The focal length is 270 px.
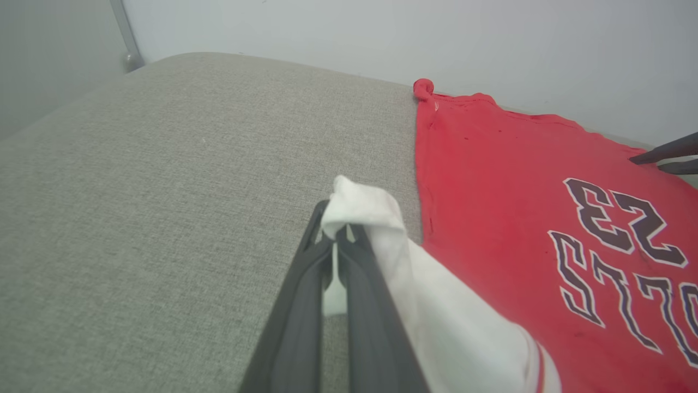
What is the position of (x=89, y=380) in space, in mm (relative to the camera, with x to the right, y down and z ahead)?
(-120, 90, 116)

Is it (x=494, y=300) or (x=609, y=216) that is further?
(x=609, y=216)

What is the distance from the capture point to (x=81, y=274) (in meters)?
0.145

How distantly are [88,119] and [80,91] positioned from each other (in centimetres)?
44.6

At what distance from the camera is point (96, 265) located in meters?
0.150

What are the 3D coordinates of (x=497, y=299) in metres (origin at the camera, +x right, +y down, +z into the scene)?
(0.092, 0.068, 0.162)

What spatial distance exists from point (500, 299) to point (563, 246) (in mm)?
78

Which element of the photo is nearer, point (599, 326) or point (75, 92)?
point (599, 326)

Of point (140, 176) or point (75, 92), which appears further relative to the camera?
point (75, 92)

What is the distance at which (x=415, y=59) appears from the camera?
0.551m

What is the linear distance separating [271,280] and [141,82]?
31.4 centimetres

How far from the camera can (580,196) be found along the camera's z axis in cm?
23.9

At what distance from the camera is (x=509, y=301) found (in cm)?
16.2

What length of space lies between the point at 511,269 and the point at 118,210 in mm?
267

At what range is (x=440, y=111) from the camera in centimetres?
32.9

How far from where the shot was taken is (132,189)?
7.40 inches

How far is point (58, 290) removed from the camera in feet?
0.453
